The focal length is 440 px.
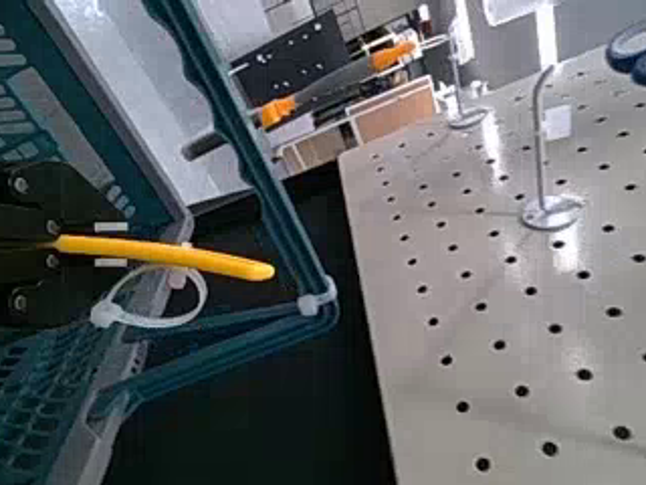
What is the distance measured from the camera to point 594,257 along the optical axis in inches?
10.05

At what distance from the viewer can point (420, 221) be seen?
0.342 metres

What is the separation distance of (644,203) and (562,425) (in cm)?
15.8

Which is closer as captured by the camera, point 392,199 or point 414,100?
point 392,199

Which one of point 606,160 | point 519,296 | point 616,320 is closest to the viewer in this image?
point 616,320

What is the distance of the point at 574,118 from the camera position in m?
0.366

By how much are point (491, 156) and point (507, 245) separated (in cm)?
11.2

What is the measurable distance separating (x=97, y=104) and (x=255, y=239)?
0.206 m

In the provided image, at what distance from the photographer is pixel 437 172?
0.385 m

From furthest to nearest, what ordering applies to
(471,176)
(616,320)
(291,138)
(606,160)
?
(291,138)
(471,176)
(606,160)
(616,320)

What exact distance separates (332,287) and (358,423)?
10.3cm

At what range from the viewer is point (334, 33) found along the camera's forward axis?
13.919ft

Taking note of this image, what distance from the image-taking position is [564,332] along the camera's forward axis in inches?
8.99

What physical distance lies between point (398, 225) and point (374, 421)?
0.521 ft

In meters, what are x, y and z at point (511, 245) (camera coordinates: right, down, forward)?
(0.121, 0.002, 0.287)

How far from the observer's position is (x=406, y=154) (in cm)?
42.9

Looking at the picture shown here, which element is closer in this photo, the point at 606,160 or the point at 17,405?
the point at 17,405

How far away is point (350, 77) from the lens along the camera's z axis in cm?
39.9

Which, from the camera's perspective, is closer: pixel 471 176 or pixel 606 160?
pixel 606 160

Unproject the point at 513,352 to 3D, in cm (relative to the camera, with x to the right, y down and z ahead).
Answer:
(9.9, 5.7, 23.0)

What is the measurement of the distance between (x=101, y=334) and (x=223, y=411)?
96 millimetres

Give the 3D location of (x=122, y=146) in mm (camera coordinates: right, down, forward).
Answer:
(-141, -67, 300)

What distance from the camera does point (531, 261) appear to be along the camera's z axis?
27.1 cm
